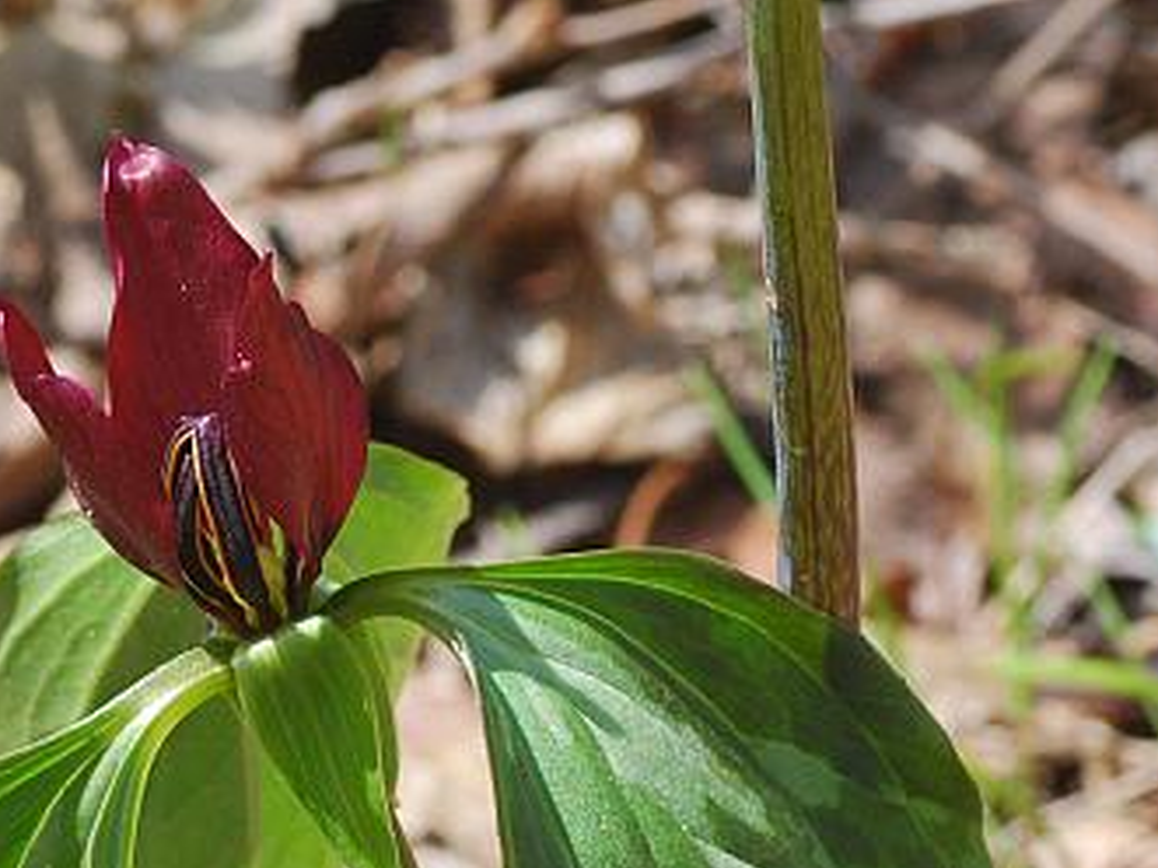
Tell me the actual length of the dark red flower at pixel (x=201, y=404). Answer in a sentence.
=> The longest side of the dark red flower at pixel (x=201, y=404) is approximately 5.1cm.
